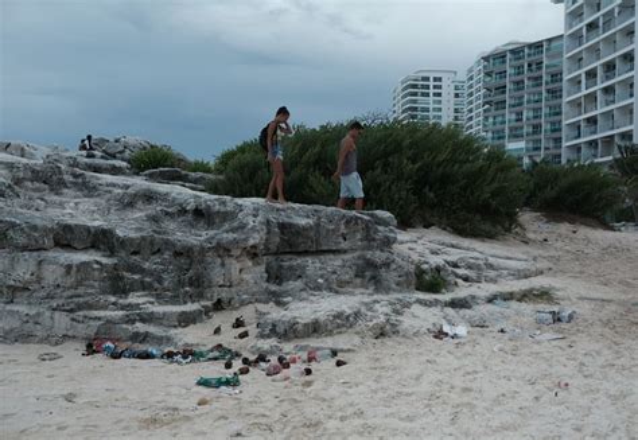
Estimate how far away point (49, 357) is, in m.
6.082
